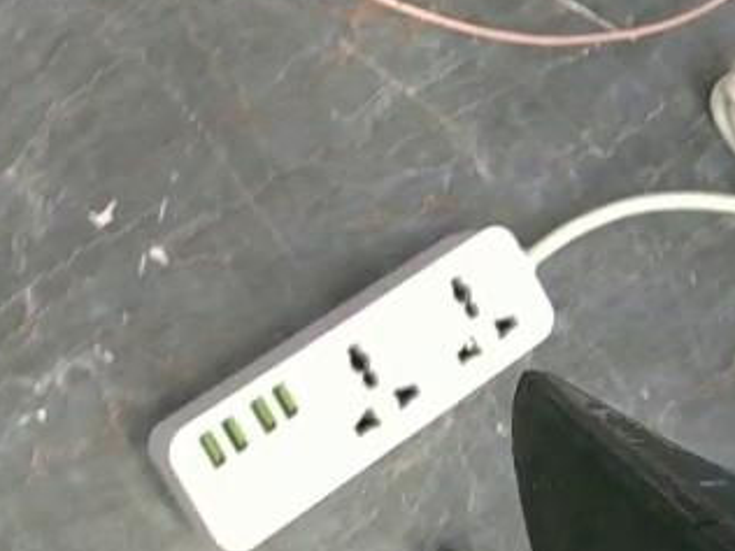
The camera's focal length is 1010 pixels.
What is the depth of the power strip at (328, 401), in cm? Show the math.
Actual size: about 16.3 cm
Edges: (182, 503), (532, 261)
Apparent size = sqrt((532 - 182)^2 + (503 - 261)^2) = 426 px
Depth = focal length * actual size / apparent size = 1010 * 16.3 / 426 = 38.6 cm
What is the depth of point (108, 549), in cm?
36.2
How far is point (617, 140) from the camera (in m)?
0.44
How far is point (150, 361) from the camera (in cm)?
37.3
